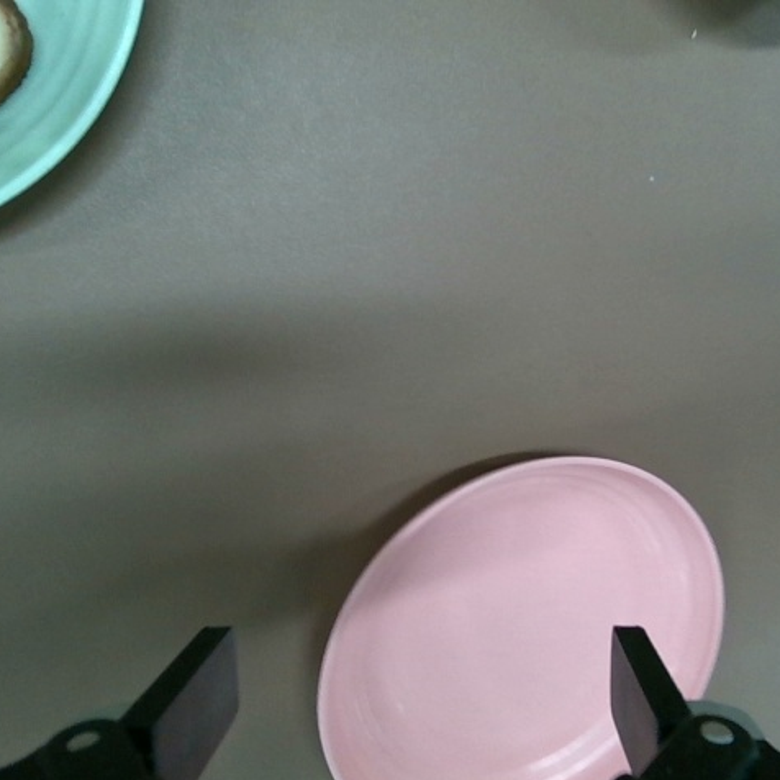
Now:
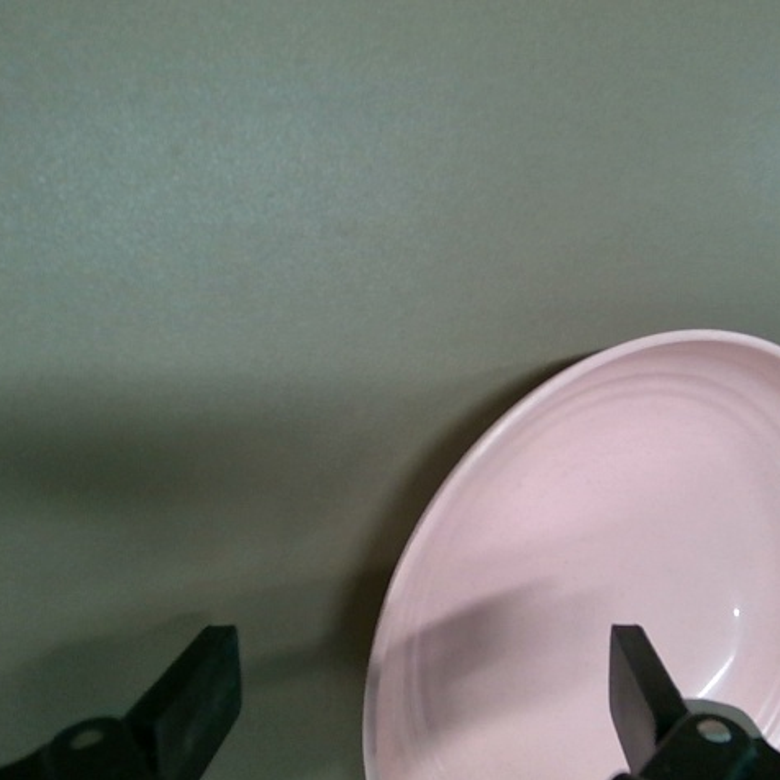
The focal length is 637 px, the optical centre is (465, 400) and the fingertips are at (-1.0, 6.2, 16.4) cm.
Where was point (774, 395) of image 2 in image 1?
[651, 502]
